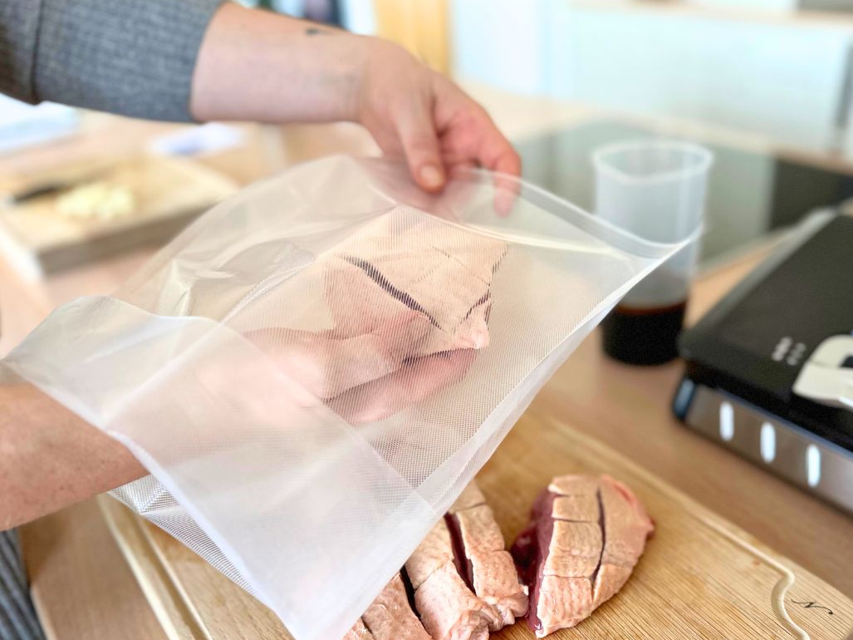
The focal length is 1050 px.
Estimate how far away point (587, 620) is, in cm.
60.3
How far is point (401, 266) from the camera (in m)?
0.600
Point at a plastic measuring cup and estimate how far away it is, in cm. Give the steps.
Pixel: (662, 216)
Edge pixels: (648, 363), (656, 140)
Apparent span = √((656 − 648)² + (363 − 140)²) = 223 px
Actual span ≈ 16.5 cm
Distance = focal length × actual span ÷ apparent span = 1050 × 16.5 ÷ 223 = 77.7 cm
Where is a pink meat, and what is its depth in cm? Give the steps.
Pixel: (390, 316)
Edge pixels: (305, 387), (488, 238)
Apparent span = √((488 − 305)² + (387 − 238)²) = 236 px
Actual span ≈ 13.1 cm
Distance = focal length × actual span ÷ apparent span = 1050 × 13.1 ÷ 236 = 58.3 cm
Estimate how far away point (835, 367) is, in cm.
65.6
